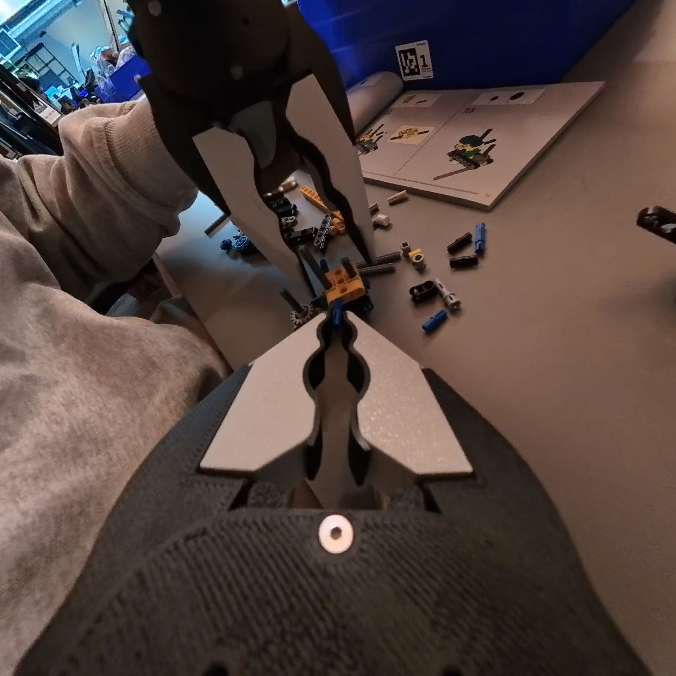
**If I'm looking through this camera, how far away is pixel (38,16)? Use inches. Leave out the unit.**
142.7

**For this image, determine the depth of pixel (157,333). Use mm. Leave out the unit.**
193

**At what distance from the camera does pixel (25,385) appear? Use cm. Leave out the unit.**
16.6

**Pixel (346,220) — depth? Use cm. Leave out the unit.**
17.3

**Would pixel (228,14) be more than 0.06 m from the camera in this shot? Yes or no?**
yes

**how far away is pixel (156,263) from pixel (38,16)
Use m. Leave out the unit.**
6.260

